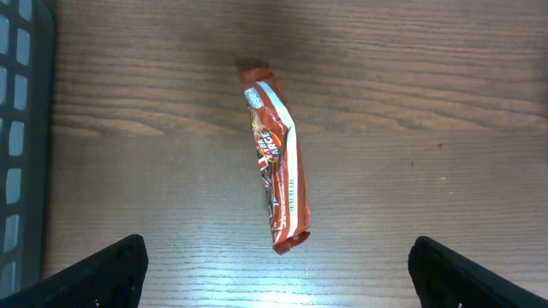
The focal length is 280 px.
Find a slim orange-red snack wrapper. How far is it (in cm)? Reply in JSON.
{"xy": [272, 124], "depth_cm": 25.6}
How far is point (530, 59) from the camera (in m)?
0.32
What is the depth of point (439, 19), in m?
0.31
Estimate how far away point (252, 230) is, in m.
0.28
